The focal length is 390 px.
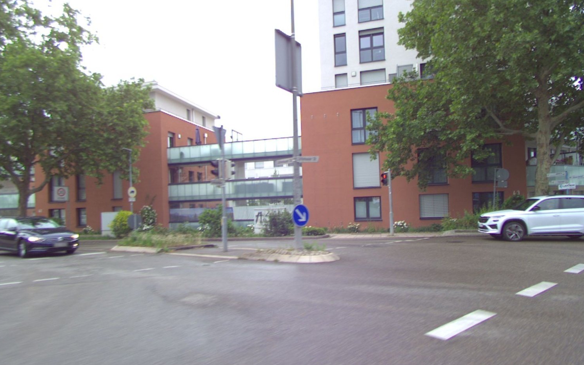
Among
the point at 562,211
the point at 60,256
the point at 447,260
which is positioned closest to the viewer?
the point at 447,260

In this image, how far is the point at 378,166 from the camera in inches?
1028

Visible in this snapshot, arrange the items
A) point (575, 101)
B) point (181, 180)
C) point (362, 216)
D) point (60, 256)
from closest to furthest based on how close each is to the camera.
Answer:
1. point (60, 256)
2. point (575, 101)
3. point (362, 216)
4. point (181, 180)

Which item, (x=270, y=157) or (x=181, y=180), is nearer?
(x=270, y=157)

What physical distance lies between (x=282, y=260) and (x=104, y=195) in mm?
25633

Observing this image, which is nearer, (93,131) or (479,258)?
(479,258)

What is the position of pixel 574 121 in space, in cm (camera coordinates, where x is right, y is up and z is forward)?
(1552, 320, 2232)

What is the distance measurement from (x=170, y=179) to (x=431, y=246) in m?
23.0

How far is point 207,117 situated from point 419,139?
25.7 meters

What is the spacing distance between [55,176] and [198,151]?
10532 mm

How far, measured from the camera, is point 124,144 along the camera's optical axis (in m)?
22.8

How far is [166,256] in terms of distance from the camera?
11914mm

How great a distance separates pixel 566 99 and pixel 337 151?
12.5 metres

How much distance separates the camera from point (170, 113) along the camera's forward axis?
1234 inches

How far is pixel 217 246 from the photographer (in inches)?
579

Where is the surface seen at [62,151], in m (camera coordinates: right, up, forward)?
(-16.40, 2.16, 27.20)

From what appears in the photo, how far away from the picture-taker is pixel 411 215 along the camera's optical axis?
82.9 feet

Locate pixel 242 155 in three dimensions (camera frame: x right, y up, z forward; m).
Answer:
(-3.74, 1.96, 29.08)

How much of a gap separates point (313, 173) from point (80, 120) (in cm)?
1559

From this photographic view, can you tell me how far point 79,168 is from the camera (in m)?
25.2

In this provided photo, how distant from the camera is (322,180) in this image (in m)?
26.7

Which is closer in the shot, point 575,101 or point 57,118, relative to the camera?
point 575,101

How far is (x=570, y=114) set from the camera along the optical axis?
773 inches
